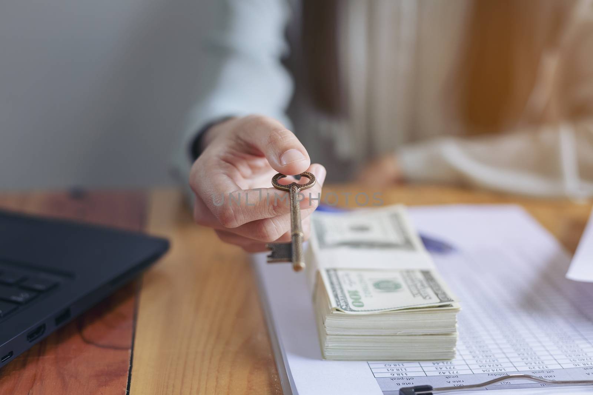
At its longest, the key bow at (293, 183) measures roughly two centimetres.
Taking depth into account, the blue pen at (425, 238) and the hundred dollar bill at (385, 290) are eleven centimetres apart.
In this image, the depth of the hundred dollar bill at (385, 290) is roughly thirty-six centimetres.
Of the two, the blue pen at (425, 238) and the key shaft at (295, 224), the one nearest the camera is the key shaft.
